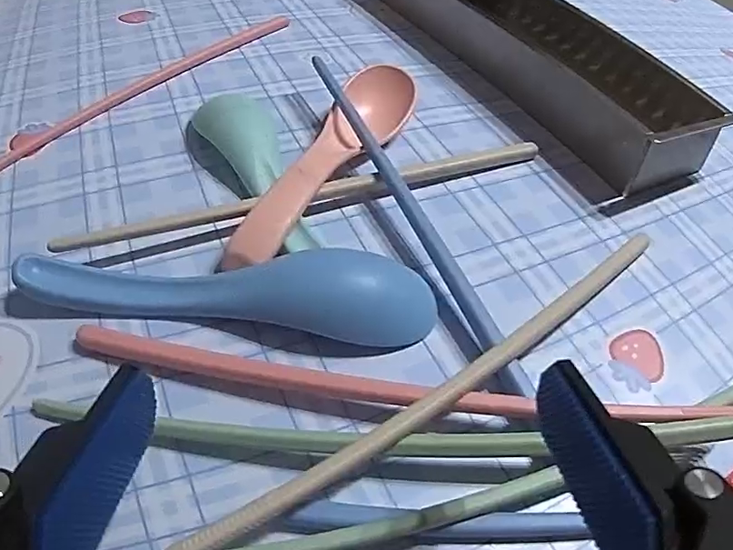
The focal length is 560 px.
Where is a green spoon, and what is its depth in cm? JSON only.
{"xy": [235, 126], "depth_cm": 24.0}
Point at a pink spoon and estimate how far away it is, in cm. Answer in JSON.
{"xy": [381, 90], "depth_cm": 27.5}
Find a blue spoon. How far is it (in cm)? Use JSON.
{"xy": [361, 299], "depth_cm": 17.7}
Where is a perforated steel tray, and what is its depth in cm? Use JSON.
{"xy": [563, 82], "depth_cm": 27.2}
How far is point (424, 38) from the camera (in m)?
0.371
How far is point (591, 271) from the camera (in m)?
0.204
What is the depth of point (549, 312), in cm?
18.1
